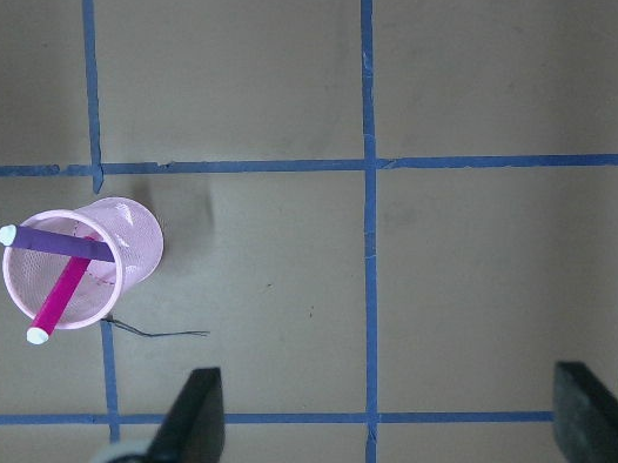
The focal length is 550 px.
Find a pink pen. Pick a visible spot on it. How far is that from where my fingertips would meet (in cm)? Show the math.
Where the fingertips would meet: pixel (384, 377), depth ~ 16.0 cm
Pink pen: pixel (48, 316), depth ~ 39.0 cm
Forward = object depth - fingertip depth = 39.0 - 16.0 = 23.0 cm
Right of the fingertips ~ -22.3 cm
Down from the fingertips ~ 3.9 cm
Total distance = sqrt(forward**2 + right**2 + down**2) = sqrt(23.0**2 + (-22.3)**2 + 3.9**2) = 32.3 cm
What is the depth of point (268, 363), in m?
0.51
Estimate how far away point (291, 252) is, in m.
0.50
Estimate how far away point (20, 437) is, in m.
0.52
